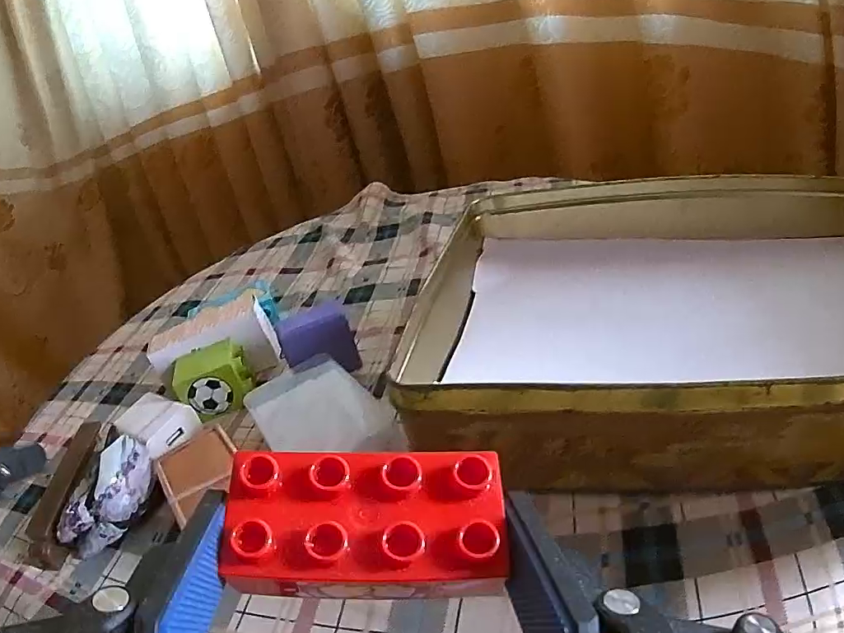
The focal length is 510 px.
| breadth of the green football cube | 4.8 cm |
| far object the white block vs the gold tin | the white block |
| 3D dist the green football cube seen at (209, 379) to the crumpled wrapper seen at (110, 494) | 9.0 cm |
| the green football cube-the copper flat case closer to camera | the copper flat case |
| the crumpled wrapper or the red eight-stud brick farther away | the crumpled wrapper |
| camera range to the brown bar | 23.6 cm |
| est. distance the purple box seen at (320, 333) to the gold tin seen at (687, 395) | 18.9 cm |
